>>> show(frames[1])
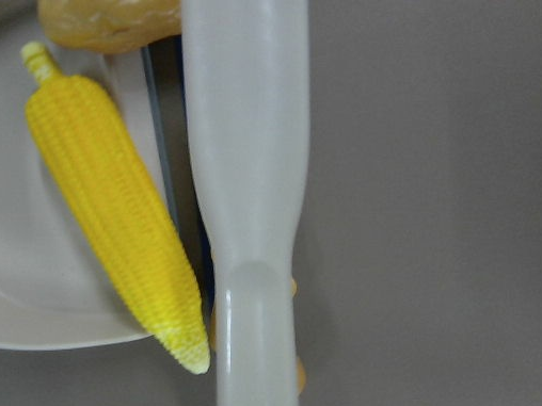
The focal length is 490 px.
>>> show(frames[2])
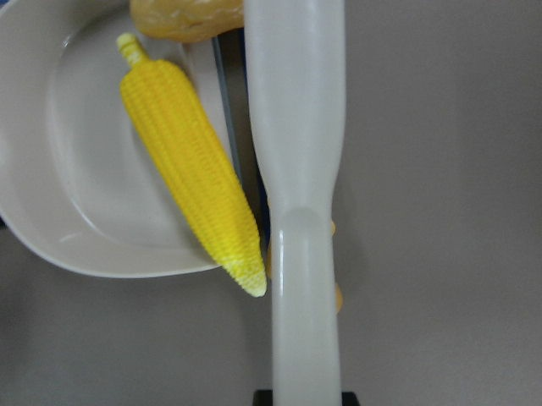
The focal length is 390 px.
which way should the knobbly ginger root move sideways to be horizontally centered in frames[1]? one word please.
Right.
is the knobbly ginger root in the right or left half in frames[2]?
Left.
